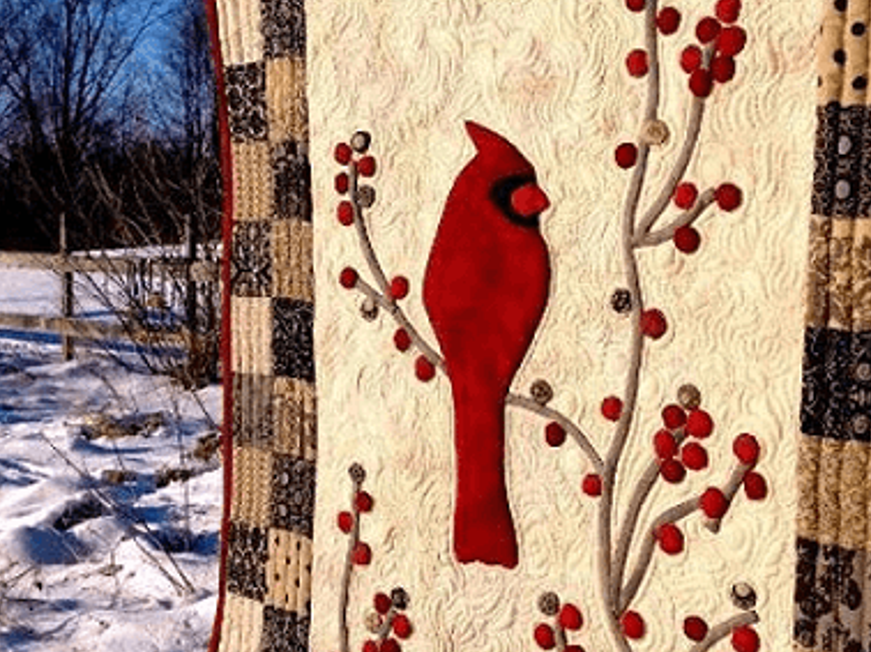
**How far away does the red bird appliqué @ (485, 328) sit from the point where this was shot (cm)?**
103.0 centimeters.

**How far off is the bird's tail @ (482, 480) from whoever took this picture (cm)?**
103.8 centimeters.

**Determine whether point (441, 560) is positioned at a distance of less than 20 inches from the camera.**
No.

